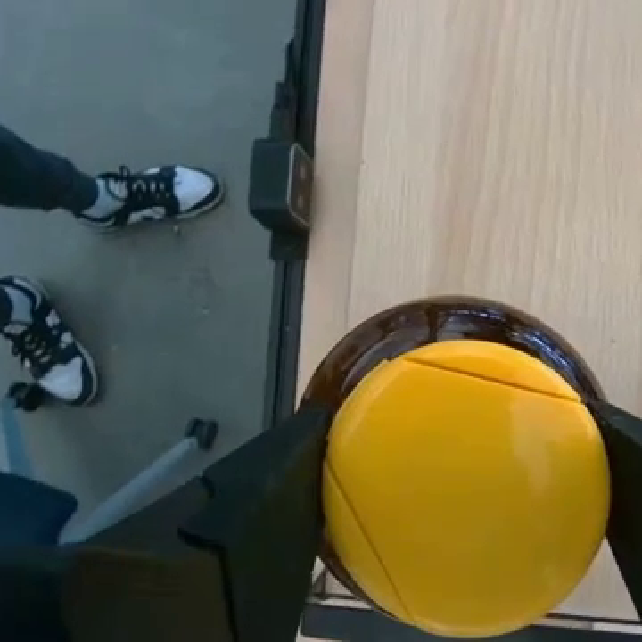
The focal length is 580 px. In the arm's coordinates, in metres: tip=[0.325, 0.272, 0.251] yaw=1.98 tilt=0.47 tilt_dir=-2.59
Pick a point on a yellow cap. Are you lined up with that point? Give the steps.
Yellow cap: pixel (468, 496)
Going straight down, the gripper lands at: (465, 422)
Gap right in the picture ≈ 0.000 m
Gap up in the picture ≈ -0.010 m
Picture right, in the arm's axes = (cos(yaw), sin(yaw)) = (cos(1.98), sin(1.98)) = (-0.398, 0.917)
Picture up, in the arm's axes = (-sin(yaw), cos(yaw)) = (-0.917, -0.398)
Move = gap right × picture right + gap up × picture up = 0.000 × (-0.398, 0.917) + (-0.010) × (-0.917, -0.398) = (0.009, 0.004) m
Goal = tip + move = (0.325, 0.272) + (0.009, 0.004) = (0.334, 0.276) m
Length of the move = √(0.009² + 0.004²) = 0.010 m
Lined up (within 0.02 m)? 0.010 < 0.02, so yes
